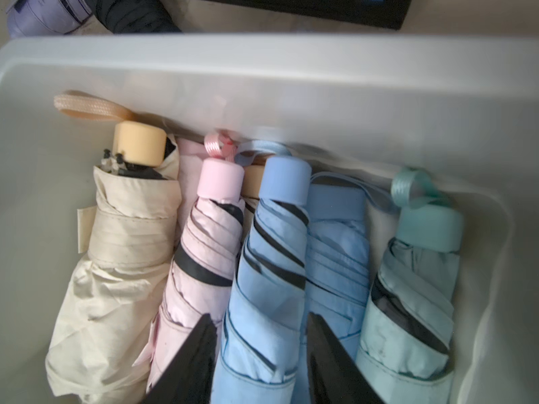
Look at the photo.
For the blue umbrella at (256, 368), give the up-or-down offset from the gripper's boresight in the wrist image. No need to be exact. -> down: 3 cm
